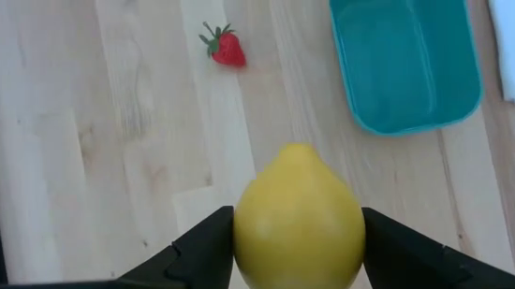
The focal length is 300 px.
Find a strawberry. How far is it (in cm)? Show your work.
Position in the image: (225, 50)
Edge pixels: (207, 51), (237, 38)
Apparent size = √((237 - 207)² + (51 - 38)²) = 33 px
Physical size ≈ 3.2 cm
Depth = focal length × physical size / apparent size = 300 × 3.2 / 33 = 29.1 cm
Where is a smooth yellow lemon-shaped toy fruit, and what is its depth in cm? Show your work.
Position in the image: (300, 225)
Edge pixels: (248, 284), (350, 192)
Apparent size = √((350 - 248)² + (284 - 192)²) = 137 px
Physical size ≈ 4.1 cm
Depth = focal length × physical size / apparent size = 300 × 4.1 / 137 = 9.0 cm
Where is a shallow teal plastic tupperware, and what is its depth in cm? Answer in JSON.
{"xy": [404, 38], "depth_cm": 30.1}
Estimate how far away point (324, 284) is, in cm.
8.3
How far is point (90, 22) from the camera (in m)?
0.335
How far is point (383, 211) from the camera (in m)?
0.303
